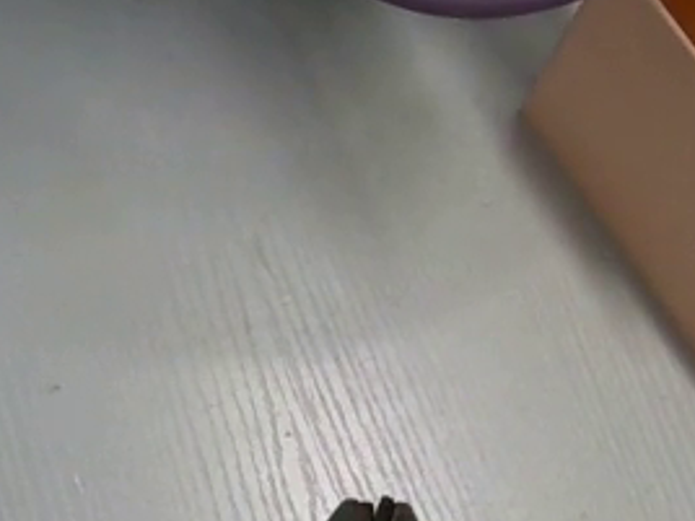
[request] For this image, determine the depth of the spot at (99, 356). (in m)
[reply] About 0.321 m.
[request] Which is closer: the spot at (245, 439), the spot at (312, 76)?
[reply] The spot at (245, 439).
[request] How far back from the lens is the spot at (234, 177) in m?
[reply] About 0.355 m.
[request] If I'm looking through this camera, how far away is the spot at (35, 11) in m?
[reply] About 0.368 m.
